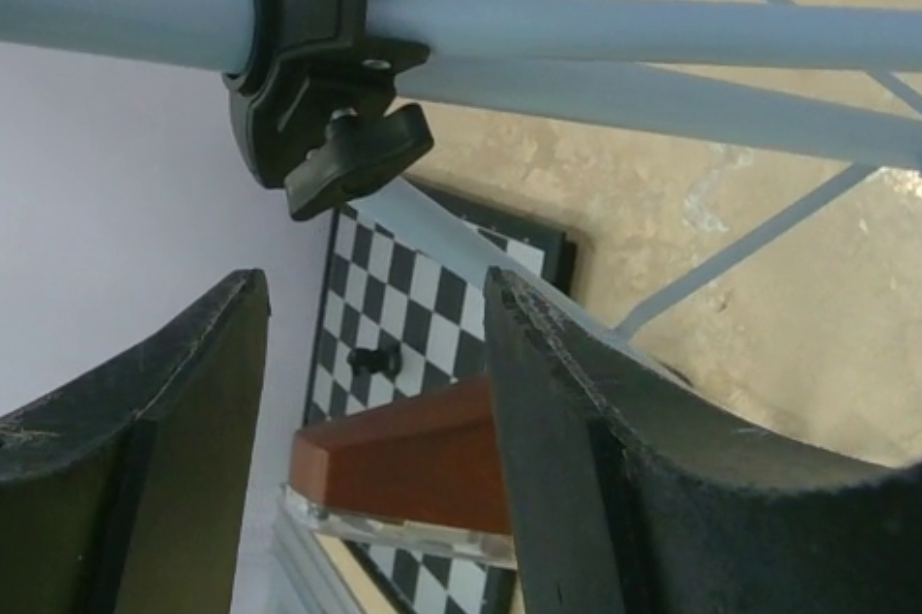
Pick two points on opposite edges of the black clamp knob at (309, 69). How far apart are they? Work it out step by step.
Real size ~ 3.1 cm
Edges: (244, 70), (407, 68)
Size in the image = sqrt((407 - 244)**2 + (70 - 68)**2) = 163 px
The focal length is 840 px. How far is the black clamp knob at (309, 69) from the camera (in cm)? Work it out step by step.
Distance from the camera = focal length * real size / size in the image = 840 * 3.1 / 163 = 16.0 cm
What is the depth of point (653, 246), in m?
0.465
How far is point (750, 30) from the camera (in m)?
0.163
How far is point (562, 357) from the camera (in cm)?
10.0
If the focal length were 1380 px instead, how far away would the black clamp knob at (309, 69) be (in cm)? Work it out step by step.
Distance from the camera = focal length * real size / size in the image = 1380 * 3.1 / 163 = 26.2 cm
